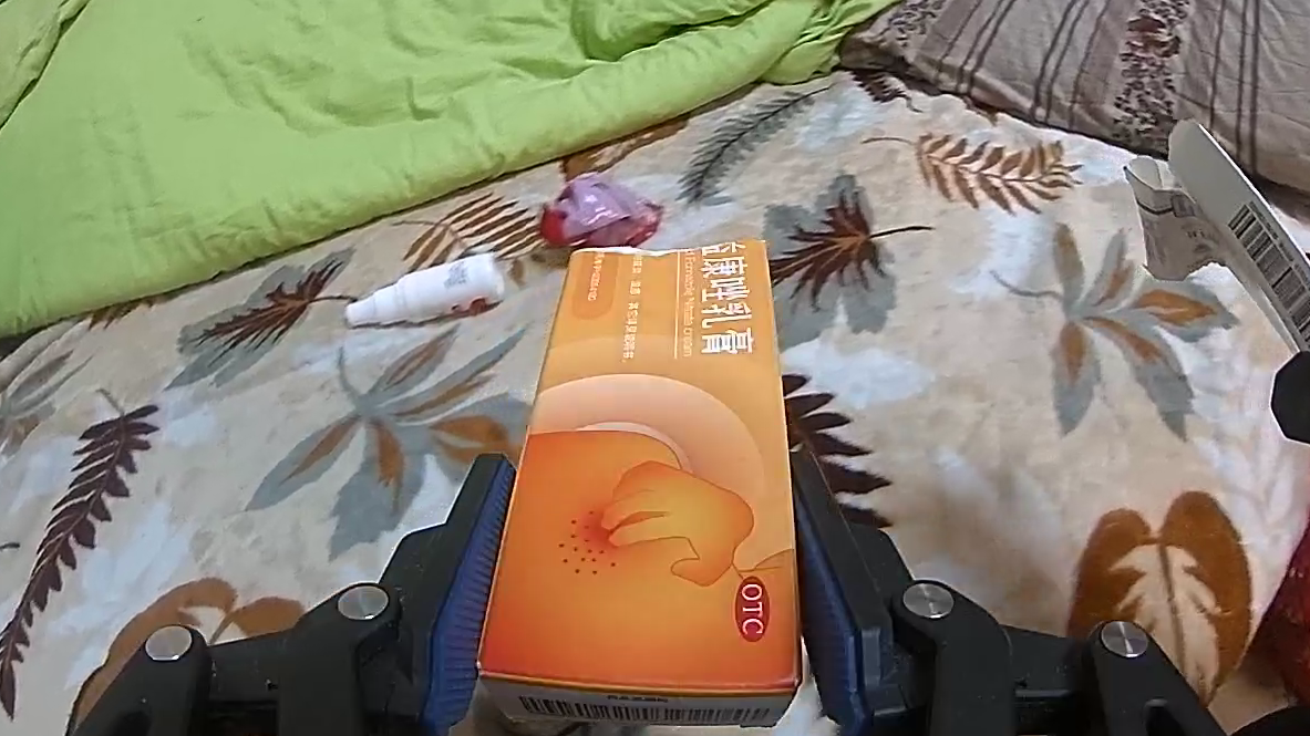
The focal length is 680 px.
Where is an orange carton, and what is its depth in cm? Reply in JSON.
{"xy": [647, 573], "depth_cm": 9.6}
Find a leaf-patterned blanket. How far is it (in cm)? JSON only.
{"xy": [1059, 434], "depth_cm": 24.7}
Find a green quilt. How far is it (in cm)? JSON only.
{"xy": [265, 54], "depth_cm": 53.4}
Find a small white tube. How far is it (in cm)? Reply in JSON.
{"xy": [468, 283], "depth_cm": 38.5}
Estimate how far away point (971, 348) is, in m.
0.307
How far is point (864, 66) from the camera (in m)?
0.652
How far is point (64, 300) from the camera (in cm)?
43.0
